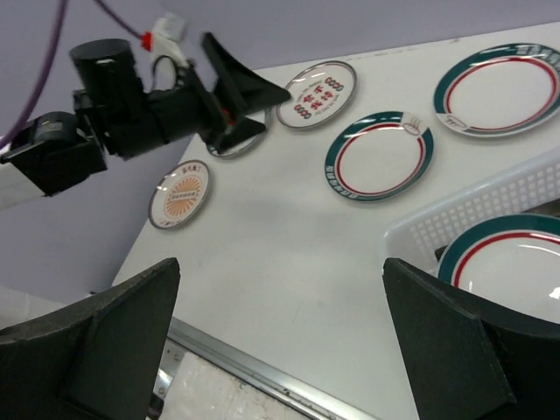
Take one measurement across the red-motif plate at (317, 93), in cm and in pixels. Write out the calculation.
True span ≈ 19.8 cm
Opposite edges: (279, 120), (354, 70)
Span in the image = sqrt((354 - 279)^2 + (120 - 70)^2) = 90 px
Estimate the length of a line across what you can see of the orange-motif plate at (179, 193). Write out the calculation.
True span ≈ 19.7 cm
Opposite edges: (154, 226), (206, 164)
Span in the image = sqrt((206 - 154)^2 + (226 - 164)^2) = 81 px
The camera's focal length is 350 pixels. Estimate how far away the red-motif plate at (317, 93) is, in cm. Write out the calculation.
Depth = focal length * true span / span in the image = 350 * 19.8 / 90 = 77.0 cm
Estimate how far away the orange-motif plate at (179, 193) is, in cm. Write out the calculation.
Depth = focal length * true span / span in the image = 350 * 19.7 / 81 = 85.1 cm
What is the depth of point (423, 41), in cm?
70.7
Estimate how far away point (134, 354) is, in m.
0.10
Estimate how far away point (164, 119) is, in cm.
37.6
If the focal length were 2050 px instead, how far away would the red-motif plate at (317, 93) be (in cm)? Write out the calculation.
Depth = focal length * true span / span in the image = 2050 * 19.8 / 90 = 451.0 cm
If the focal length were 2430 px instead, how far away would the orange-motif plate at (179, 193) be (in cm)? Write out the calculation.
Depth = focal length * true span / span in the image = 2430 * 19.7 / 81 = 591.0 cm
